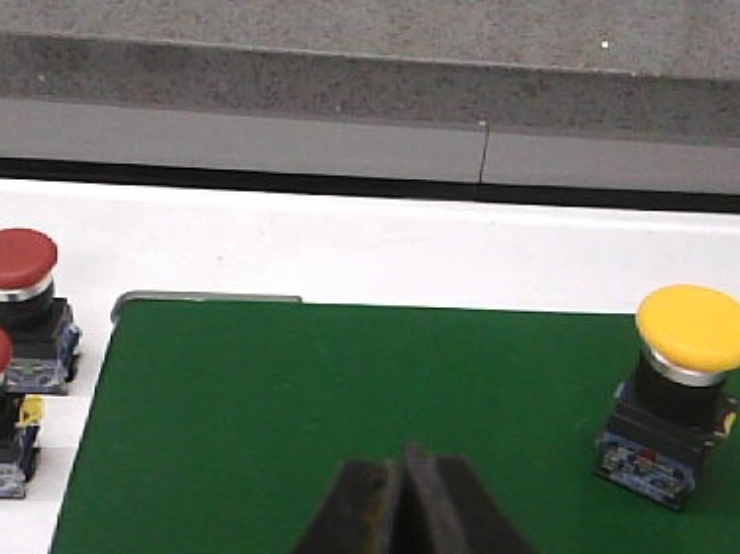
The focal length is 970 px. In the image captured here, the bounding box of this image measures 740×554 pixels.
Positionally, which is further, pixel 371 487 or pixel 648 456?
pixel 648 456

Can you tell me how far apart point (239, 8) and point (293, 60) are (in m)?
0.059

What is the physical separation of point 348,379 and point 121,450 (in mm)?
91

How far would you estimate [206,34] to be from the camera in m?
0.549

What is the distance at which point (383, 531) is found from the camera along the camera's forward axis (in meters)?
0.097

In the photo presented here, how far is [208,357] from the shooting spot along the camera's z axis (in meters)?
0.391

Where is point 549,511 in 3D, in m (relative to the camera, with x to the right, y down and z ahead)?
(0.064, 0.084, 0.341)

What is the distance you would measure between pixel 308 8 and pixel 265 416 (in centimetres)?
30.1

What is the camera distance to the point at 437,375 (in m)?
0.390

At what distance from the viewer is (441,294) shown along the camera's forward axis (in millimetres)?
536

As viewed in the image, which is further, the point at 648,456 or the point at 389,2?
the point at 389,2

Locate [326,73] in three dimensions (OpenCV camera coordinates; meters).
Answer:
(-0.024, -0.114, 0.549)

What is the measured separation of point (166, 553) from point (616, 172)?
1.231 ft

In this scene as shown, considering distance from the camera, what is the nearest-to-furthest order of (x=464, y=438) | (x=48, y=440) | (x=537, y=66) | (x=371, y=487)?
(x=371, y=487) → (x=464, y=438) → (x=48, y=440) → (x=537, y=66)

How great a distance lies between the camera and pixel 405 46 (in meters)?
0.551

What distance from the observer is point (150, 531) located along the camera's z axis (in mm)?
326

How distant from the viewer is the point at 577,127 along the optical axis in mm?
570

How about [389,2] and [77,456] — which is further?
[389,2]

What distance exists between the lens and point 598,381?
39.2cm

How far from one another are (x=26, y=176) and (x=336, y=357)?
0.985 ft

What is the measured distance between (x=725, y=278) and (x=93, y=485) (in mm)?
380

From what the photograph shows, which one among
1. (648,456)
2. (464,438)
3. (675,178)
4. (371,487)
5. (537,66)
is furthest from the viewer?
(675,178)

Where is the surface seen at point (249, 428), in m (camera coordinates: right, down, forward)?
(-0.045, 0.057, 0.364)
